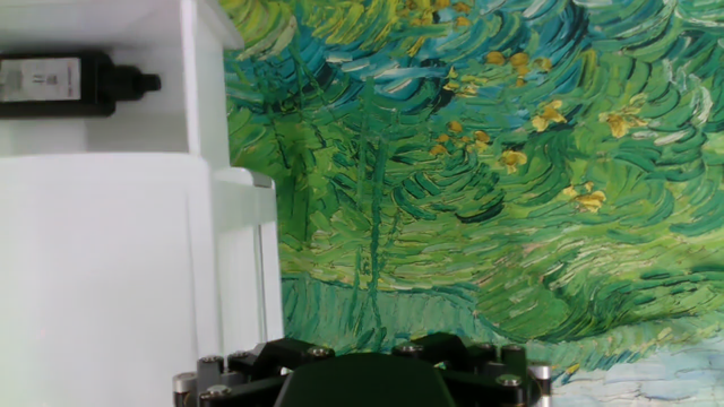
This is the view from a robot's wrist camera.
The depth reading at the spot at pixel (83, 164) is 245 millimetres.
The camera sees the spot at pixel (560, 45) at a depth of 427 millimetres.
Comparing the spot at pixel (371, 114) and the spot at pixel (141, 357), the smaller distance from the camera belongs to the spot at pixel (141, 357).
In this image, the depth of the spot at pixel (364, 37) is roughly 426 millimetres.
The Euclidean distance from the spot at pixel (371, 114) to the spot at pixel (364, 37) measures 64 millimetres.
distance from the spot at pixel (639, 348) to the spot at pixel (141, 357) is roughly 388 millimetres
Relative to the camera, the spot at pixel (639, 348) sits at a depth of 433 millimetres.
